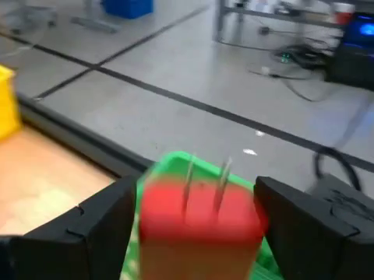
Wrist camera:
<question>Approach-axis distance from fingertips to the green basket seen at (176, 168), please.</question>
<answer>Around 2.4 centimeters forward.</answer>
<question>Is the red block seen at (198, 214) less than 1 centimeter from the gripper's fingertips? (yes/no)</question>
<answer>No</answer>
